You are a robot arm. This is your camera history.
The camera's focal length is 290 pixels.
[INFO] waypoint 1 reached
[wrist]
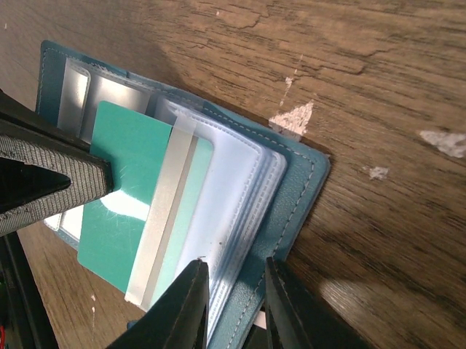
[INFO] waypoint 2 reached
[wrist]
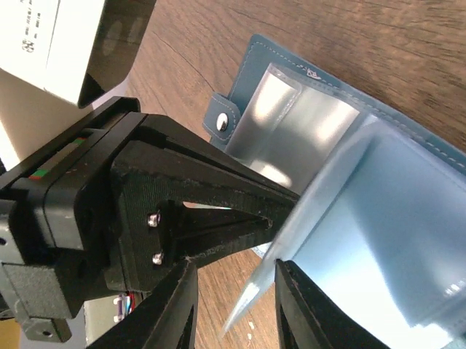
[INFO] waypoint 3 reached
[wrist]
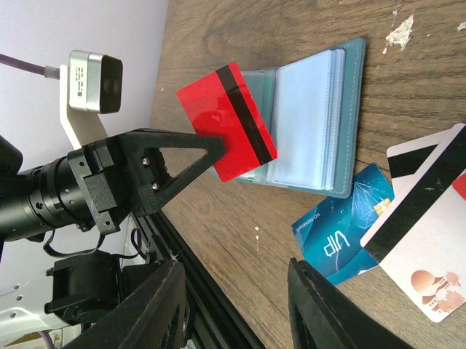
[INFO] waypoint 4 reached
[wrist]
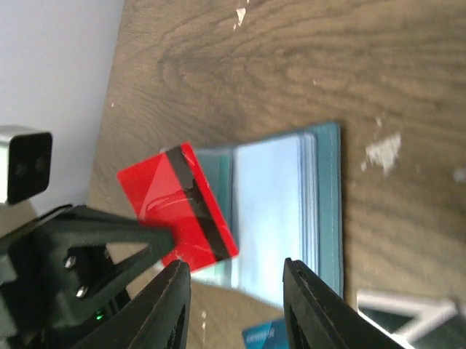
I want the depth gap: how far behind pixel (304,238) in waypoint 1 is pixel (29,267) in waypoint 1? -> About 23.4 centimeters further away.
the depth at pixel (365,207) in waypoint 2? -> Approximately 10.7 centimeters.
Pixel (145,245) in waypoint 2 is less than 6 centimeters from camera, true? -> No.
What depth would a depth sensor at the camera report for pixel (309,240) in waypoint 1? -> The camera is 9.0 centimeters from pixel (309,240) in waypoint 1.
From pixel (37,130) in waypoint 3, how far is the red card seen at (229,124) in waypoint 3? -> I'd say 51.3 centimeters.
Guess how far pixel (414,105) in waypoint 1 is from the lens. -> About 7.1 centimeters from the camera.
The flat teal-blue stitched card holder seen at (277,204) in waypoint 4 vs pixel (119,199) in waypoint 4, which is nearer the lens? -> The flat teal-blue stitched card holder seen at (277,204) in waypoint 4 sits closer.
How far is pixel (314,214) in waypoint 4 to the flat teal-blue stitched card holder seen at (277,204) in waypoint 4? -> I get 2.4 centimeters.
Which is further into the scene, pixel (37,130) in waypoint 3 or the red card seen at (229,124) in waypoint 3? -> Pixel (37,130) in waypoint 3.
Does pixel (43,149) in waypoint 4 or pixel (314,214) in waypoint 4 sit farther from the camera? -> pixel (43,149) in waypoint 4
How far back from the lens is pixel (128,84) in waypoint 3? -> Looks like 61.8 centimeters.
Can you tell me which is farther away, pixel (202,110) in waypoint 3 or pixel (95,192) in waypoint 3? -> My answer is pixel (202,110) in waypoint 3.
